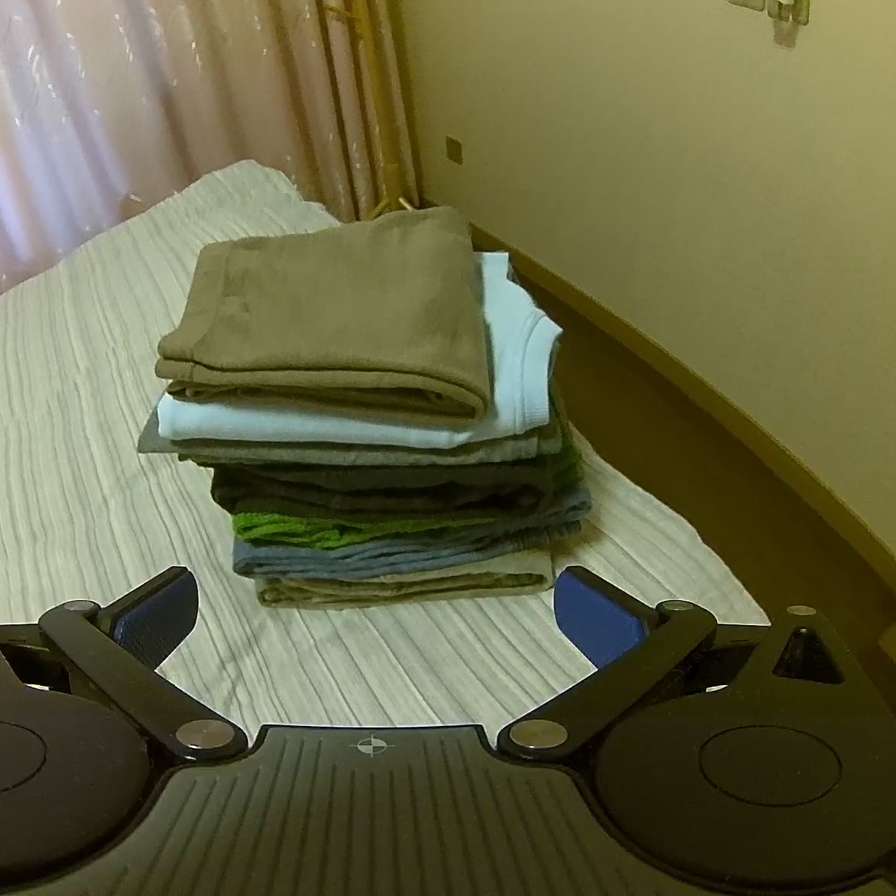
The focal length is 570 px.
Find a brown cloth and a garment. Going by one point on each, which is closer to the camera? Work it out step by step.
Brown cloth: pixel (362, 315), depth ≈ 36.3 cm
Garment: pixel (526, 572), depth ≈ 47.0 cm
Compare the depths: 36.3 < 47.0
Answer: brown cloth
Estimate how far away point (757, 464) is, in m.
1.20
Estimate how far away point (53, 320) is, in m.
0.89
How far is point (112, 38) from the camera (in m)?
1.09
